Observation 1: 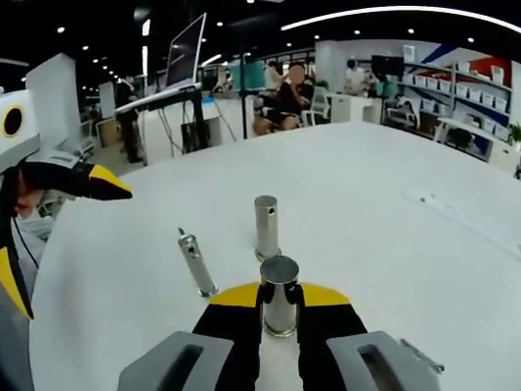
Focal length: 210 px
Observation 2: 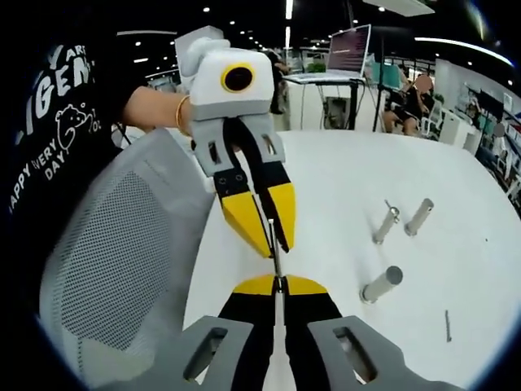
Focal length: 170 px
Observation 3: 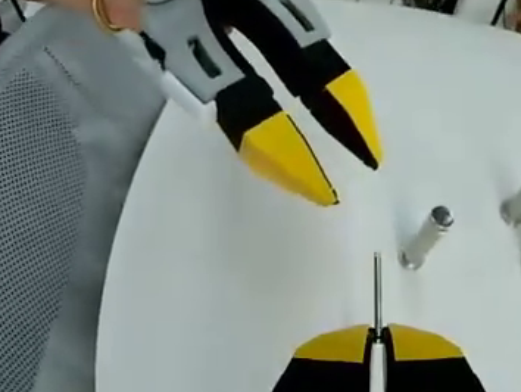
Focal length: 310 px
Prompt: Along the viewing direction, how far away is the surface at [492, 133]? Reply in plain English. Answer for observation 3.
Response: About 24.3 cm from the camera.

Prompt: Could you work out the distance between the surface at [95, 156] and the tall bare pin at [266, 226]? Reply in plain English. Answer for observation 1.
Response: 514.3 cm

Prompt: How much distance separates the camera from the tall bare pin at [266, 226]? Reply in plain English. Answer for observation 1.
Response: I'd say 17.5 cm.

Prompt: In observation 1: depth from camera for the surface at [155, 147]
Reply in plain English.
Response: The depth is 168.2 cm.

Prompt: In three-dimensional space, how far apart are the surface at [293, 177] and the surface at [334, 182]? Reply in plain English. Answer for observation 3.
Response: Estimated: 11.8 cm.

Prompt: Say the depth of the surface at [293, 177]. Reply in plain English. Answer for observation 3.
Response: Its depth is about 12.5 cm.

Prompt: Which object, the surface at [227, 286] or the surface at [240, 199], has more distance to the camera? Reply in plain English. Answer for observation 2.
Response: The surface at [227, 286] is more distant.

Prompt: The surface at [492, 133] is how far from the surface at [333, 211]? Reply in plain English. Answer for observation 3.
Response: Around 19.0 cm, point to point.

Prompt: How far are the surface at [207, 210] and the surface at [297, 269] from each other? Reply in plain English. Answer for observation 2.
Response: It comes to 19.1 cm.

